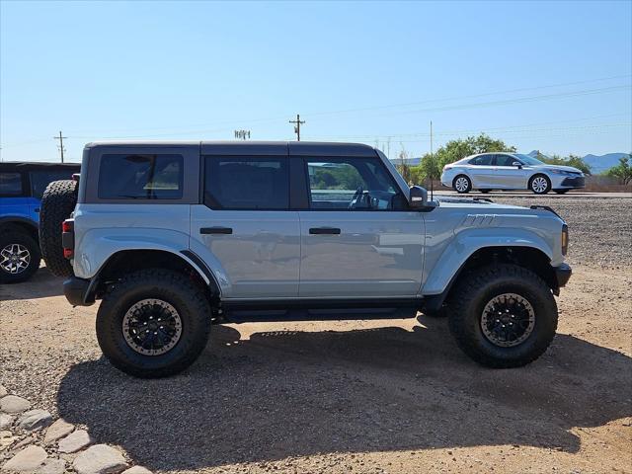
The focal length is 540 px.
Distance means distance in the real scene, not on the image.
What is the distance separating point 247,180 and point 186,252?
32.3 inches

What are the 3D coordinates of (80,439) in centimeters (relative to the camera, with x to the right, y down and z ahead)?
(-156, 134, 360)

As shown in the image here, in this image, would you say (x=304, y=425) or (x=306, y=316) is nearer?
(x=304, y=425)

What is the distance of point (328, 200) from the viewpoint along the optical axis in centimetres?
483

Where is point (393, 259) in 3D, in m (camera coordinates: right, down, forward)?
(0.69, 0.20, 4.83)

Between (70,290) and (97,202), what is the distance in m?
0.77

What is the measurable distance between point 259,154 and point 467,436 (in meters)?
2.80

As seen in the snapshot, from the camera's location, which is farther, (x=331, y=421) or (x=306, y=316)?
(x=306, y=316)

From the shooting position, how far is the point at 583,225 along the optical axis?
11.9 meters

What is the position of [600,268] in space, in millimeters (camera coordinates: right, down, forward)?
(4717, 515, 9008)

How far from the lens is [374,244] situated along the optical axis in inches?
188

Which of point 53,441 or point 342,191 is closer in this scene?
point 53,441

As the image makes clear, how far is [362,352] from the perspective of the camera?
5.36 m

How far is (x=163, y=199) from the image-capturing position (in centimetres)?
464

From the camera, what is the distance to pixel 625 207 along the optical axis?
13.6 metres

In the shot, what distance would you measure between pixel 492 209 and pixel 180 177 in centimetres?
284

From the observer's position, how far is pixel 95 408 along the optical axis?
4051 mm

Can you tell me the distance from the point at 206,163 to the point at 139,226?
78 centimetres

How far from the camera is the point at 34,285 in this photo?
27.4ft

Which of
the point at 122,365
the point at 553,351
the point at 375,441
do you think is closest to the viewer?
the point at 375,441

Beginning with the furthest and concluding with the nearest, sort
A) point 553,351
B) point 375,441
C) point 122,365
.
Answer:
point 553,351 > point 122,365 > point 375,441

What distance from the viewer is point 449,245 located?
16.1 feet

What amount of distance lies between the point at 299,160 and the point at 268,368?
187cm
